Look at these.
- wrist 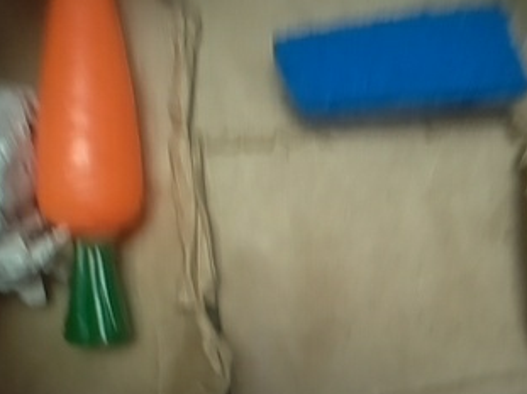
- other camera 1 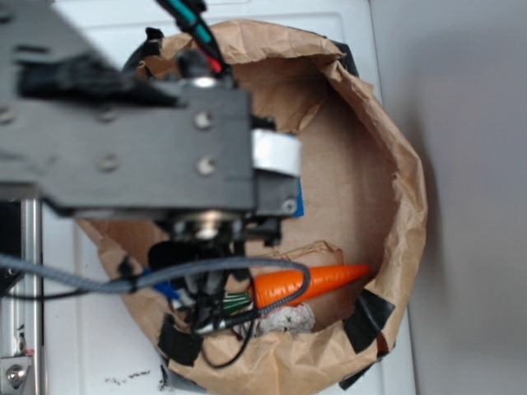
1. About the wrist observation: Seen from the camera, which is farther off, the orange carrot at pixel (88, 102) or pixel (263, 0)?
pixel (263, 0)
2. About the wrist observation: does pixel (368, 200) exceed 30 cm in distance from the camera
No
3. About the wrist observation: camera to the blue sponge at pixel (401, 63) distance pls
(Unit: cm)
16.1
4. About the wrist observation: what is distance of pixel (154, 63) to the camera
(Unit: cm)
18.0
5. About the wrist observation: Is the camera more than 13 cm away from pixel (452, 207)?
Yes
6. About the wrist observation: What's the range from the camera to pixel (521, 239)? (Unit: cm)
17.8
